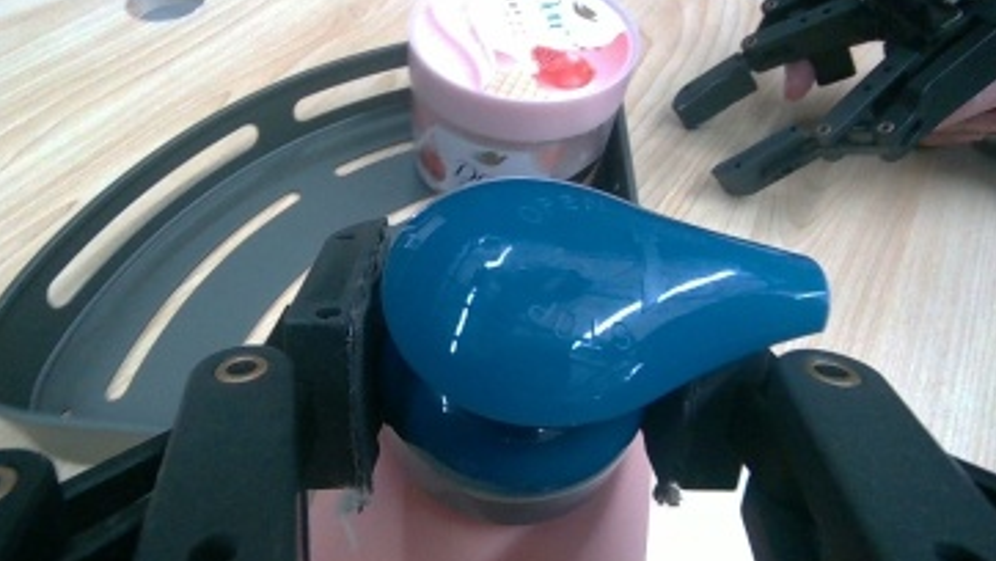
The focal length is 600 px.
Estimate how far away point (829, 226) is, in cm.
28.5
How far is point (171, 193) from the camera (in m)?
0.272
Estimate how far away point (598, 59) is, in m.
0.239
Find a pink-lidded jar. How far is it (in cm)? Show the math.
Pixel: (524, 42)
Endpoints: (411, 79), (628, 79)
Size in pixels = 628 − 411 = 217 px
True size ≈ 8.6 cm
Distance from the camera = focal length × true size / size in pixels = 600 × 8.6 / 217 = 23.8 cm
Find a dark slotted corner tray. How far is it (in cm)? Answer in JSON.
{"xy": [50, 350], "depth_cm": 22.7}
